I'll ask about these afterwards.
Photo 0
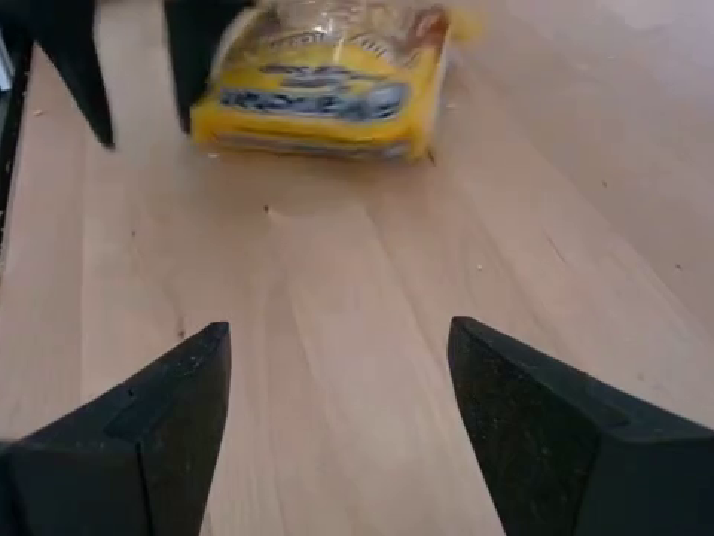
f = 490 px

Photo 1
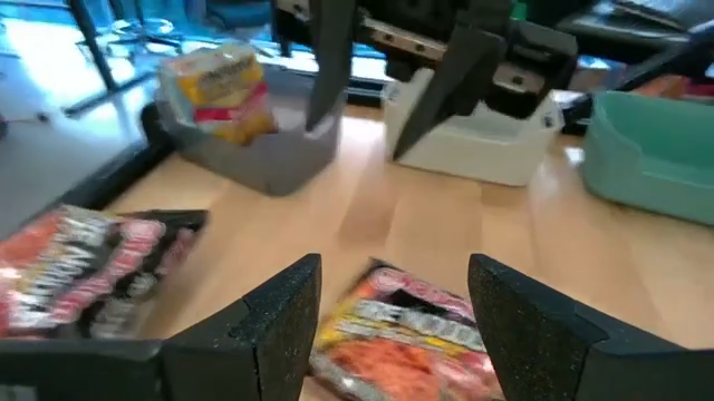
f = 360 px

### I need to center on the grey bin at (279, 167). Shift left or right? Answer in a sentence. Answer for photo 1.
The lateral correction needed for the grey bin at (279, 167) is to the left.

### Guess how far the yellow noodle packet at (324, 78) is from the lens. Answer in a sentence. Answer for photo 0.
From the lens, the yellow noodle packet at (324, 78) is about 0.26 meters away.

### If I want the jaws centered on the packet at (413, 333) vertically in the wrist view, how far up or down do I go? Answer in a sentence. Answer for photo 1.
Measured in the wrist cam image, the packet at (413, 333)'s vertical distance from the end effector's aim line is 0.11 meters down.

